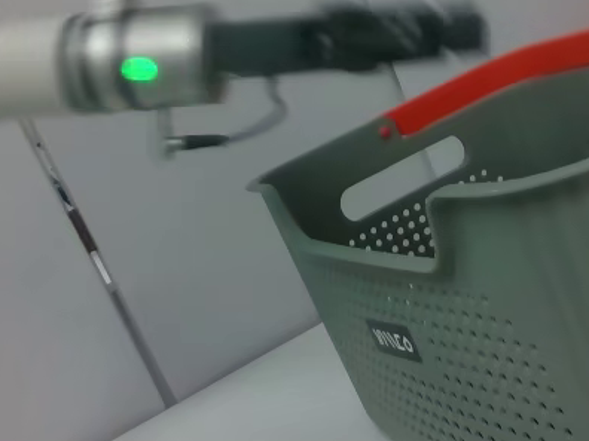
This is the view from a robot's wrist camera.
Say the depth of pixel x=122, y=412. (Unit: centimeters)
88.5 cm.
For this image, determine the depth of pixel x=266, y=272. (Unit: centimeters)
91.5 cm.
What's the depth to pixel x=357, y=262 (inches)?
18.5 in.
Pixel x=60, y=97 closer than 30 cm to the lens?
No.
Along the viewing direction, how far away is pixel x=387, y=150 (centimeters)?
67.7 cm.
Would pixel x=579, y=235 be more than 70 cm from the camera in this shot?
No.
